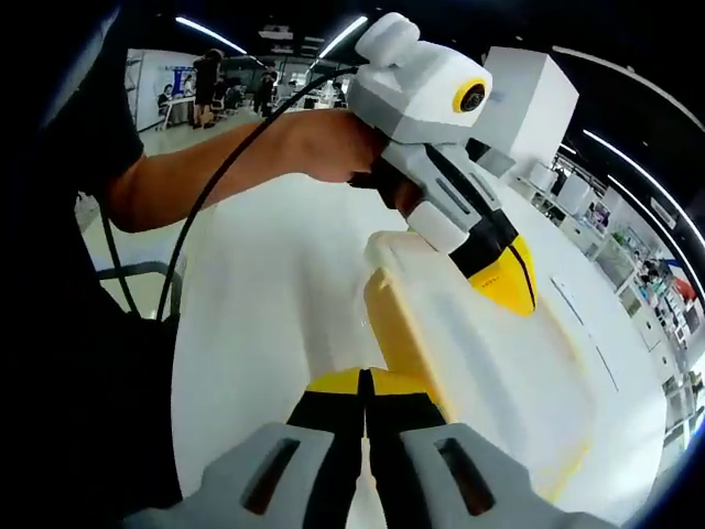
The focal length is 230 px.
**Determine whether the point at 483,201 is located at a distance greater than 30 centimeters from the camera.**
no

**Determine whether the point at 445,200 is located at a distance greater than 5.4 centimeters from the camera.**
yes

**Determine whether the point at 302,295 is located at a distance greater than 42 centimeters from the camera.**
no

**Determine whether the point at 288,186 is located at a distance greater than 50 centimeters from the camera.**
no

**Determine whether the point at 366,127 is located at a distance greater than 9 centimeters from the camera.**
yes

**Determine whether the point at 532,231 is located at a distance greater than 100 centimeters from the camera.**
no

